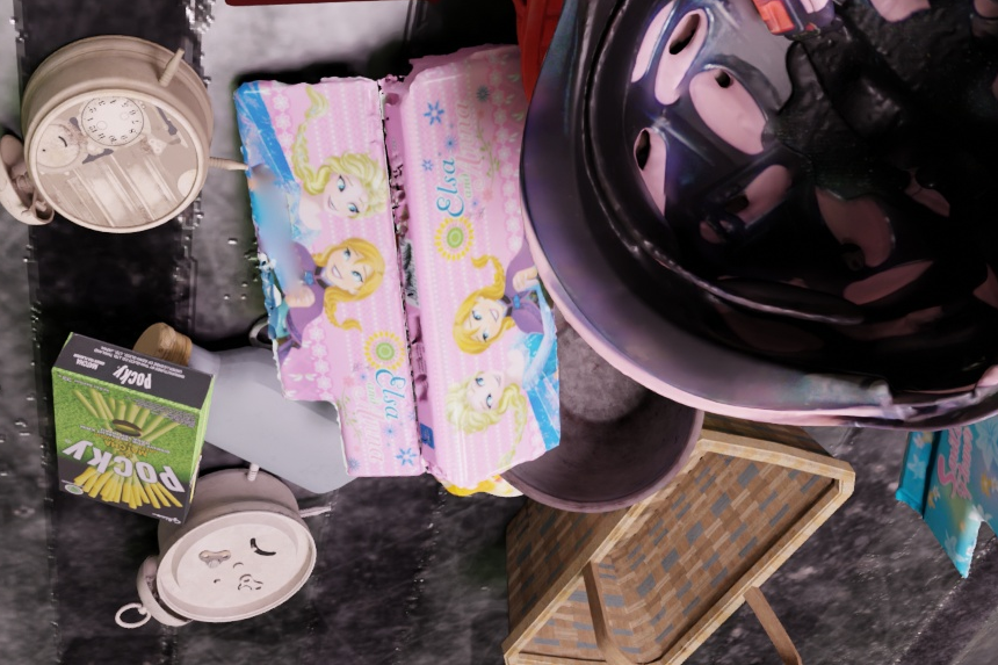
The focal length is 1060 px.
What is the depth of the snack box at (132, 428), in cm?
62.0
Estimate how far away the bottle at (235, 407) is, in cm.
64.7
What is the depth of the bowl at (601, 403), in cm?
64.9
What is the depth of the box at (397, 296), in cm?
55.5
